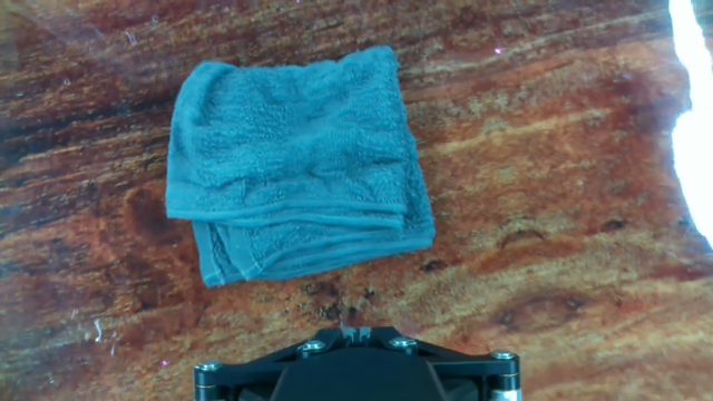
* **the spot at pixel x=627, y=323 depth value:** 402 mm
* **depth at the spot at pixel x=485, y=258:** 406 mm
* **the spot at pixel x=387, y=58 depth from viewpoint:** 385 mm
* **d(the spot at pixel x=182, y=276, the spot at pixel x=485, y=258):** 245 mm
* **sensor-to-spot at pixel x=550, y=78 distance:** 410 mm
